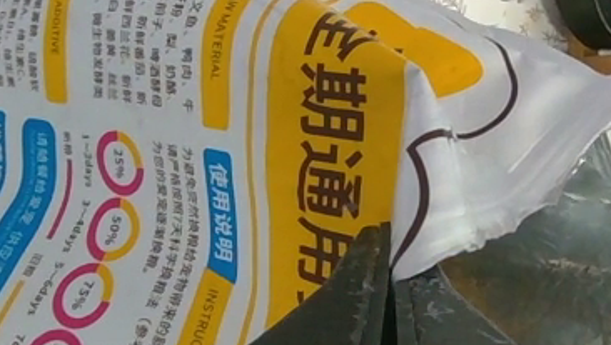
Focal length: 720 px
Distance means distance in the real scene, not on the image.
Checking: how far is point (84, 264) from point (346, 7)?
105 mm.
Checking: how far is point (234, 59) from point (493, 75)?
64 mm.
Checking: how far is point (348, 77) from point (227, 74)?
38 mm.
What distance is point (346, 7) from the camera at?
180 mm.
